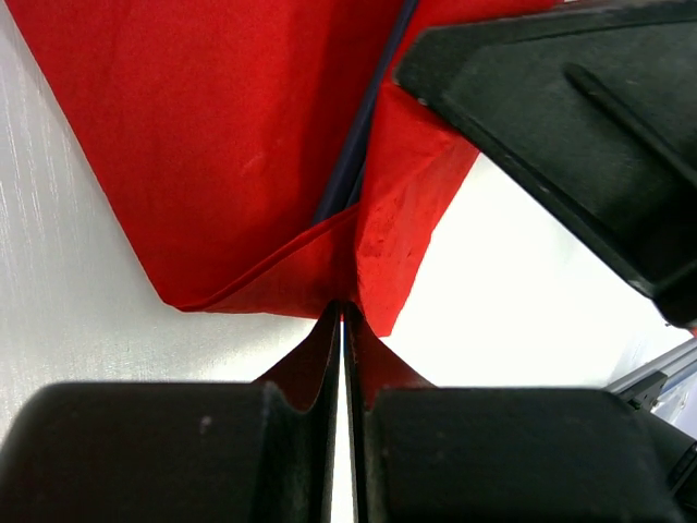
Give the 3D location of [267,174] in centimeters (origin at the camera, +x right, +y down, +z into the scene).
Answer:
(-2.5, -2.7, 13.2)

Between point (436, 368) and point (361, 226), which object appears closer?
point (361, 226)

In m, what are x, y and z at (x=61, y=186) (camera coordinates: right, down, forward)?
(-0.067, -0.018, 0.098)

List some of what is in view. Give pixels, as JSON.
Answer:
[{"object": "dark thin handle", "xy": [365, 120]}]

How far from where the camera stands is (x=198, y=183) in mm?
121

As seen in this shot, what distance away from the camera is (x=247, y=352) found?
0.147 m

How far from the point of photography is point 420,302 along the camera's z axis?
7.43 inches

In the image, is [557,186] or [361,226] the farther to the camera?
[361,226]

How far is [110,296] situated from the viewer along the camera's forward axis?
0.114 metres

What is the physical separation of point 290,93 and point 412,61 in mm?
46

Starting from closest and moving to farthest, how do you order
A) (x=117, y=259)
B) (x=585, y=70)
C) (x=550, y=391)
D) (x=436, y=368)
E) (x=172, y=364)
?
(x=550, y=391), (x=585, y=70), (x=117, y=259), (x=172, y=364), (x=436, y=368)

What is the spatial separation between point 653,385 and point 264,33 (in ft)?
1.700

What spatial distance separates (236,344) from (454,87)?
102 mm

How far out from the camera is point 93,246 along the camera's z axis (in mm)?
106

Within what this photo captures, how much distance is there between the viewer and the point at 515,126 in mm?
96

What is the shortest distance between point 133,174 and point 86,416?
88mm

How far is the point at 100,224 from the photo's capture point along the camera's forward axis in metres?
0.105

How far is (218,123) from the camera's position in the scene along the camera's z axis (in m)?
0.118
